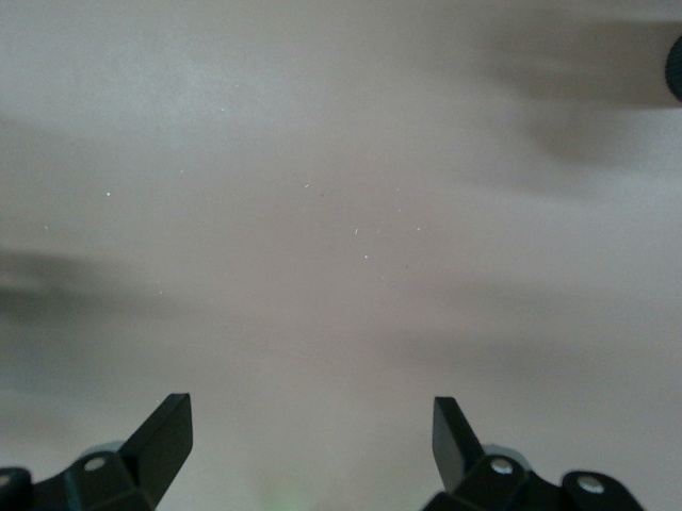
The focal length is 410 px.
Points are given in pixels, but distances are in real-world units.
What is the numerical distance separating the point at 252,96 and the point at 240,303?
10.86 inches

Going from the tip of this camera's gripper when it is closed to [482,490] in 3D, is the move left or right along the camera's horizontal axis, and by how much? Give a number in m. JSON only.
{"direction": "right", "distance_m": 0.044}

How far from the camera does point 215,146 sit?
532 millimetres

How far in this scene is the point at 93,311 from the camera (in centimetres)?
58.5

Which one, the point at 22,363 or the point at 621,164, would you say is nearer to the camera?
the point at 621,164

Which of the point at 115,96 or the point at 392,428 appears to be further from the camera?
the point at 392,428

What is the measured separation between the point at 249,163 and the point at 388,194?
18.4 cm

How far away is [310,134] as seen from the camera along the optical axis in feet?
1.722

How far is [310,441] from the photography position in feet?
2.023

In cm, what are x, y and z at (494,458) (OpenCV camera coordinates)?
(4.0, 5.3, 10.8)

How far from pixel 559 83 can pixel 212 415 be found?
65.5cm

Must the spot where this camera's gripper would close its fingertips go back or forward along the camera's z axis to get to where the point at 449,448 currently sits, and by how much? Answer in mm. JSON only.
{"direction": "back", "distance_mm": 37}

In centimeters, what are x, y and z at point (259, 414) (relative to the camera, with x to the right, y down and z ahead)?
(-12.5, 23.4, 61.0)

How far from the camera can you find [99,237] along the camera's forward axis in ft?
1.845

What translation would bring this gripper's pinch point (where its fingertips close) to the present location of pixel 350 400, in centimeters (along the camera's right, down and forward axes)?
(2.0, 15.0, 43.7)

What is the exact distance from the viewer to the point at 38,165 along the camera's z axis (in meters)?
0.544

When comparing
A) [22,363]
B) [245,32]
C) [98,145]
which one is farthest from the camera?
[22,363]

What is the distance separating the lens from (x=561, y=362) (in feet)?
1.892

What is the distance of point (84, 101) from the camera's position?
52.5 centimetres

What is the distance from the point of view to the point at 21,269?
575 mm

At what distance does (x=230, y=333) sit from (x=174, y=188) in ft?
0.700

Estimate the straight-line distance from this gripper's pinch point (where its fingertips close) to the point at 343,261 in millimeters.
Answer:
398

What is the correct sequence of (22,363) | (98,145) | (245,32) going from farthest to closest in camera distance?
(22,363)
(98,145)
(245,32)

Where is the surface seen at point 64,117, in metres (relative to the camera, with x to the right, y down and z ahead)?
(-0.363, -0.182, 0.530)

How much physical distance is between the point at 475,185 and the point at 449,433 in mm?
453

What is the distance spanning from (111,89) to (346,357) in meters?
0.471

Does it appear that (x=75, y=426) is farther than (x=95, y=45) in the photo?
Yes
